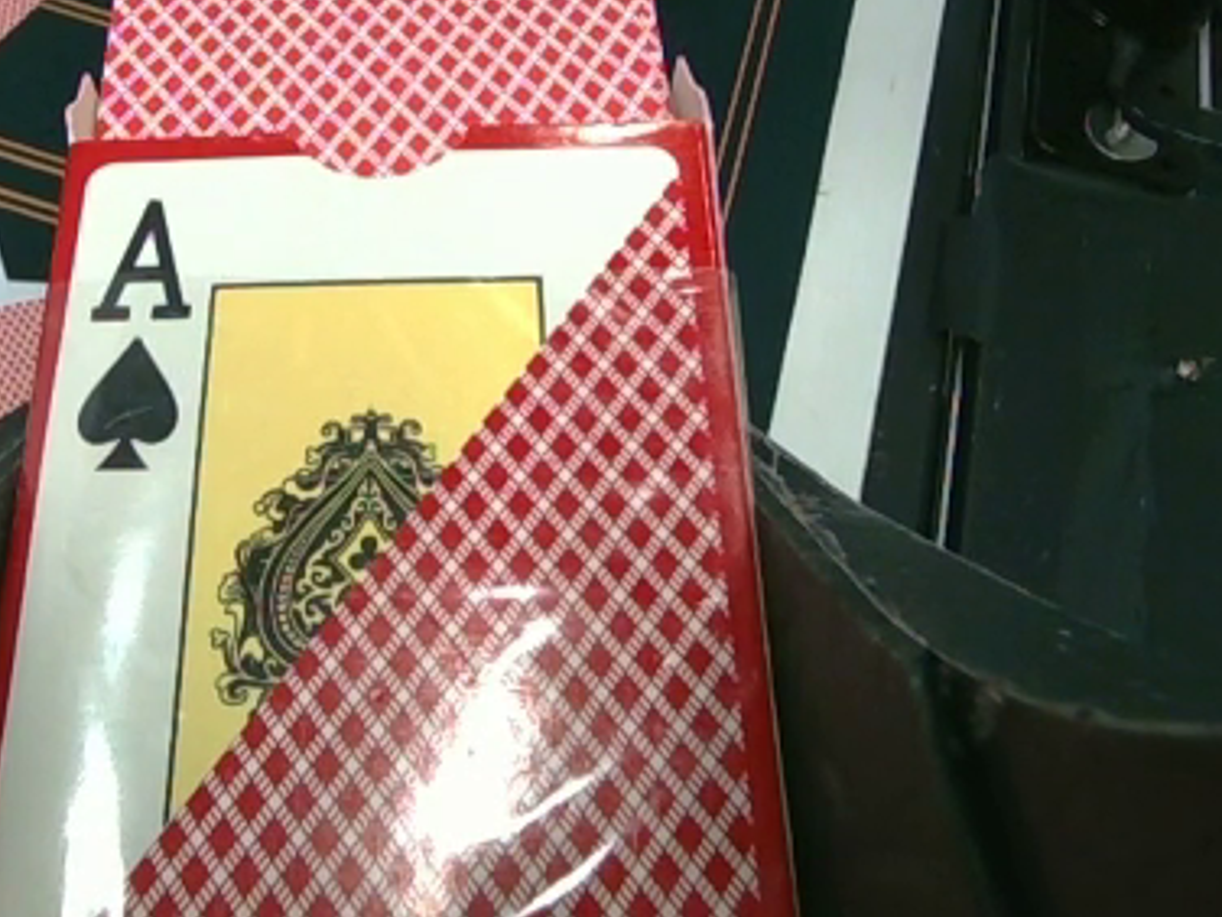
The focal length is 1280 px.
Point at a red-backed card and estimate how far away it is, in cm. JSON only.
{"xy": [417, 756], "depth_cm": 10.0}
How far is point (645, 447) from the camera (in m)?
0.111
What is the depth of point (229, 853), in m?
0.083
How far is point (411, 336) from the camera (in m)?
0.116
